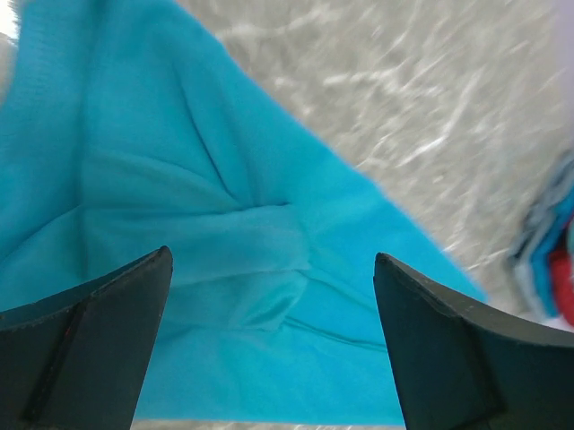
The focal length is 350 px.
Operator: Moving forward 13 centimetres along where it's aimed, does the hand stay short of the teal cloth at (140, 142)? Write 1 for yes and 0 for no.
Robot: 0
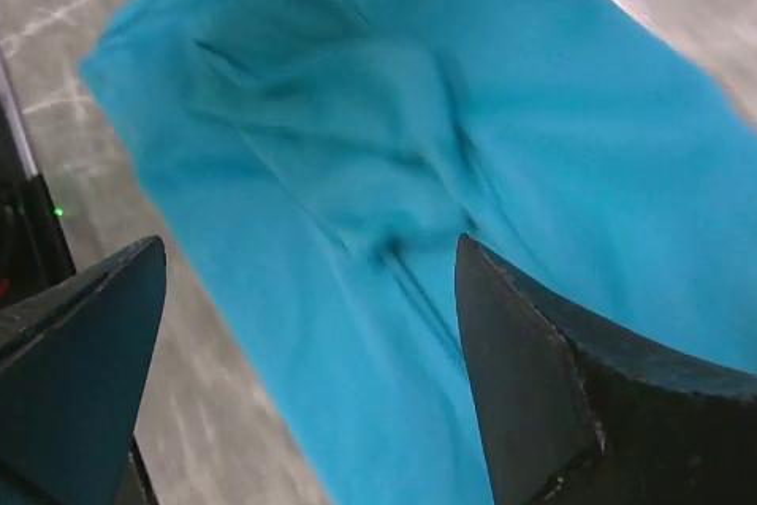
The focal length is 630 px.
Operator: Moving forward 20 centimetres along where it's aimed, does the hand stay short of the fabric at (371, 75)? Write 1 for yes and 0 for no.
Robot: 0
